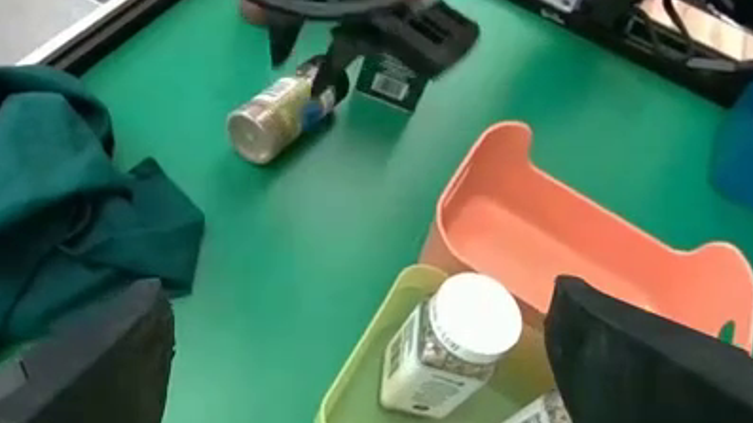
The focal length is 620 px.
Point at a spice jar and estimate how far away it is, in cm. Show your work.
Pixel: (461, 329)
Edge pixels: (406, 318), (488, 380)
Span in pixels = √((488 − 406)² + (380 − 318)²) = 103 px
Physical span ≈ 5.5 cm
Depth = focal length × physical span / span in pixels = 620 × 5.5 / 103 = 33.1 cm
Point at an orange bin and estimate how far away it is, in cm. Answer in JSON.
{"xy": [520, 230], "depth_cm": 49.6}
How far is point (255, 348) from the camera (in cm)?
39.9
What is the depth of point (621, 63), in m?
0.677
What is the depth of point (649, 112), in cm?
63.5
